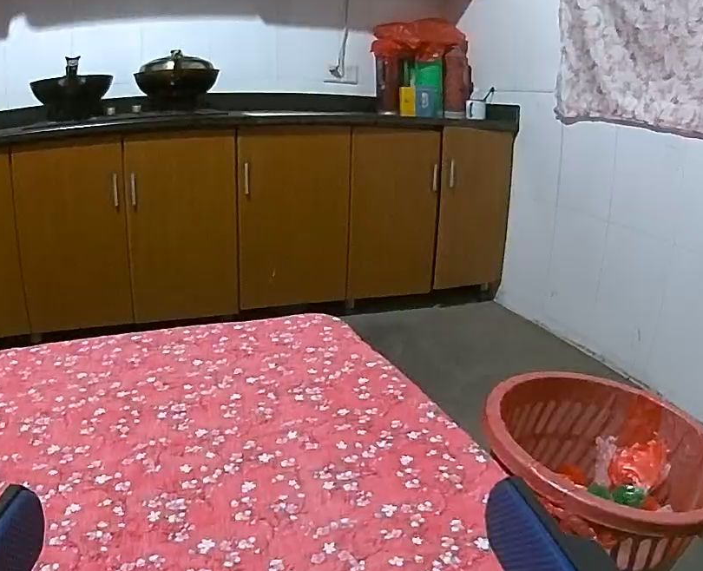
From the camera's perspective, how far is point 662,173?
1.453 metres

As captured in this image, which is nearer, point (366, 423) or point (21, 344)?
point (366, 423)

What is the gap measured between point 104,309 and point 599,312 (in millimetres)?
1725

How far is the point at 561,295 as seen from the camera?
195.2 centimetres

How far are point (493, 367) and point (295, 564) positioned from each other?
1495 millimetres

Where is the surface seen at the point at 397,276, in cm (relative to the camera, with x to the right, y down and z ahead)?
(17.8, -3.7, 207.9)

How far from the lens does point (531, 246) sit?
2082mm

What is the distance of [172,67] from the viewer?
1646 mm

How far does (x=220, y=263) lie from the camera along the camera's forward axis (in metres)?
1.797

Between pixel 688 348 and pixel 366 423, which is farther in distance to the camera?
pixel 688 348

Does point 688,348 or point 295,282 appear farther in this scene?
point 295,282

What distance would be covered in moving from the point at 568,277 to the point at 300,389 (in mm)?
1653

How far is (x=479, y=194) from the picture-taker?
210.7 cm

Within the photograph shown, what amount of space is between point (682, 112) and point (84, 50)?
7.090 ft

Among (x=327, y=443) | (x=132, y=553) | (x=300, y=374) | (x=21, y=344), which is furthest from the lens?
(x=21, y=344)

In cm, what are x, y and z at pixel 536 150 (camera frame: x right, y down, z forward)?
(74.2, -53.6, 198.9)

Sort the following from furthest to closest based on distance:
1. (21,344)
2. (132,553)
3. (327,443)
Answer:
1. (21,344)
2. (327,443)
3. (132,553)

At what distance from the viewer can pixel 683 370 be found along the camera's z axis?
4.691ft

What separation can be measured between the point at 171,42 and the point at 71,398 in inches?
76.91

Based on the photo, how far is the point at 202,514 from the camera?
321mm

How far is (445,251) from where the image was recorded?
2.125 m

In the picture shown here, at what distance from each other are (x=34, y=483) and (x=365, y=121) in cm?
171.0

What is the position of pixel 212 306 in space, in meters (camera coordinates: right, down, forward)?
(-0.487, 0.072, 1.832)
